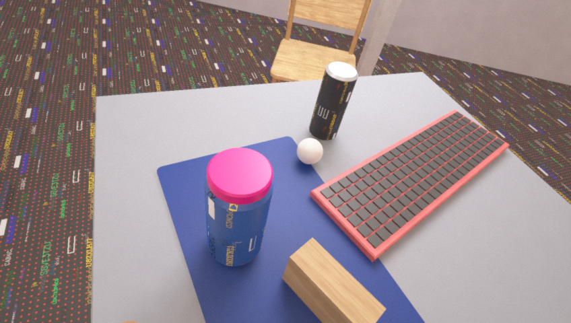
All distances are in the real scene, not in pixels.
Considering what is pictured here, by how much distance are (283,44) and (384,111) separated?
1258mm

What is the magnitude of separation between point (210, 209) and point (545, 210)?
57.5cm

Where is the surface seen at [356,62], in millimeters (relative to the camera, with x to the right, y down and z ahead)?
(621, -862, 2733)

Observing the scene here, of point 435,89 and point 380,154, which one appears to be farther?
point 435,89

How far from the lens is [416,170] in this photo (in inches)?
21.06

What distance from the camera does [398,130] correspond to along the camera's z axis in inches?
24.90

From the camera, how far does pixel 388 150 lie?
0.559m

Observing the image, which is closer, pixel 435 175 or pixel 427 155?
pixel 435 175

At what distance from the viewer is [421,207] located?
1.561ft

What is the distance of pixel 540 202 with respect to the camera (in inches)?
21.77

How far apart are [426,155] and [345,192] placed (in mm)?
198

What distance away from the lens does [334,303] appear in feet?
1.038

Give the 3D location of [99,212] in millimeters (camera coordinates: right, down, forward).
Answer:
(-243, 66, 408)

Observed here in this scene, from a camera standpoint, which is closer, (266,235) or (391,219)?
(266,235)

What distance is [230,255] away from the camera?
35.8cm

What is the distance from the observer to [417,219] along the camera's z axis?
463mm

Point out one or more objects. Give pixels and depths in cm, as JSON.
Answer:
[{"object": "jar", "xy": [237, 204], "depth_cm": 29.3}, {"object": "can", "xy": [332, 100], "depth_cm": 50.5}, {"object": "ball", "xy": [310, 151], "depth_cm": 49.3}, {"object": "keyboard", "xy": [407, 181], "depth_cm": 50.9}]

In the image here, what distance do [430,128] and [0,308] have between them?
4.877ft
